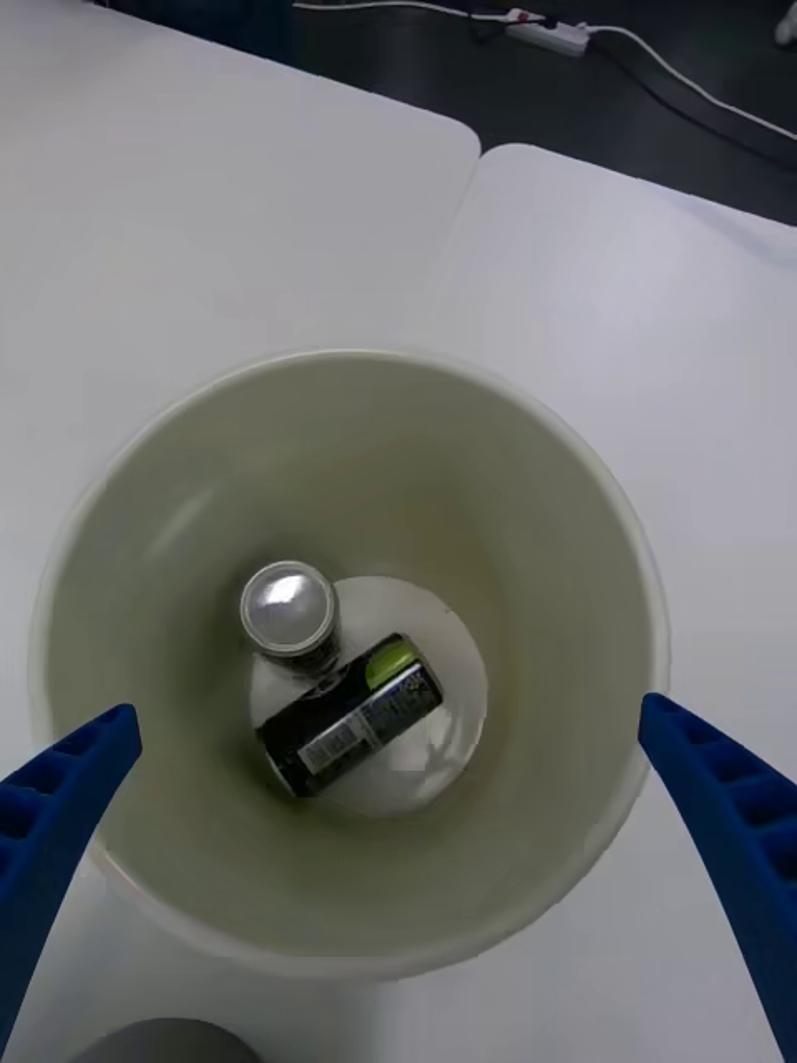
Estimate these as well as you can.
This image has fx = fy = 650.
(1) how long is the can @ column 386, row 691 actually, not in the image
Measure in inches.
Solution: Approx. 4.1 inches
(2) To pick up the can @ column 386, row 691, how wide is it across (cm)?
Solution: Approx. 4.9 centimeters
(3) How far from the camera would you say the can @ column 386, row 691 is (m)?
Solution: Approx. 0.375 meters
